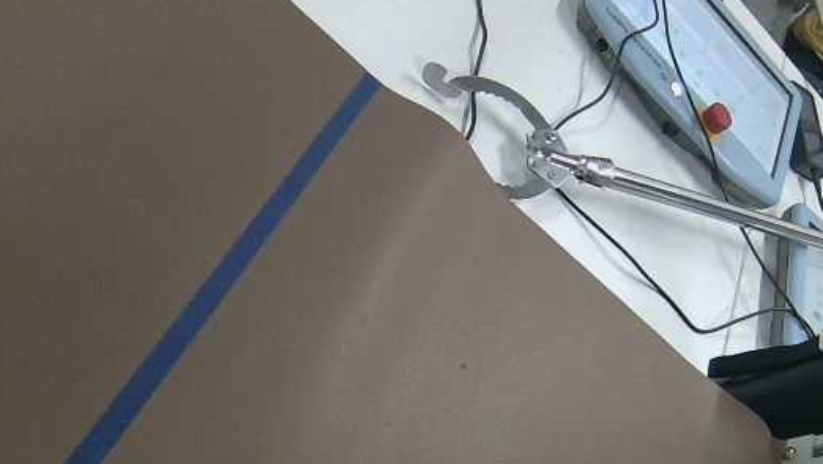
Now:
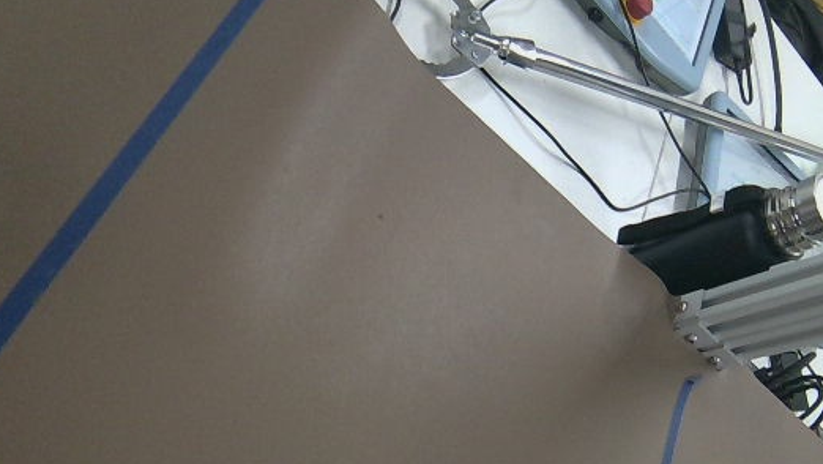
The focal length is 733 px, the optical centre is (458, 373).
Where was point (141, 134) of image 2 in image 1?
[207, 289]
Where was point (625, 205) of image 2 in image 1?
[707, 327]
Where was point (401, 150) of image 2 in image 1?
[485, 291]
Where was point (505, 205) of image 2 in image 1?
[595, 346]
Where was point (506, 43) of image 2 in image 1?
[584, 162]
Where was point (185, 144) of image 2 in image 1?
[255, 297]
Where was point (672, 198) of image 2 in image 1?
[756, 318]
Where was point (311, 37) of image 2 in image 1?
[392, 173]
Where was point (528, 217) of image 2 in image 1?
[620, 357]
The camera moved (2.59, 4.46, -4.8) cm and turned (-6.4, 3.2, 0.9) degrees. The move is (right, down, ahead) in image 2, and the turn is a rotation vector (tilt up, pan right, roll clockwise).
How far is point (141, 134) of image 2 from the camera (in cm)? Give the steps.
Match in image 1: (207, 289)
Lens distortion: small
Without the rotation = (207, 289) rotated by (6.4, -3.2, -0.9) degrees = (153, 206)
Parallax in y = 206 - 134 = 72 px
Pixels from centre = 206 - 373 = -167 px
Depth = (focal length · move down - pixels from centre · move ahead) / parallax = (733 · 4.46 - (-167) · (-4.8)) / 72 = (3269.18 - 801.6) / 72 = 2467.58 / 72 = 34.3 cm
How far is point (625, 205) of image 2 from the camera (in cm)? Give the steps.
Match in image 1: (707, 327)
Lens distortion: small
Without the rotation = (707, 327) rotated by (6.4, -3.2, -0.9) degrees = (664, 242)
Parallax in x = 664 - 625 = 39 px
Pixels from centre = 664 - 458 = 206 px
Depth = (focal length · move right - pixels from centre · move ahead) / parallax = (733 · 2.59 - 206 · (-4.8)) / 39 = (1898.47 - (-988.8)) / 39 = 2887.27 / 39 = 74.0 cm
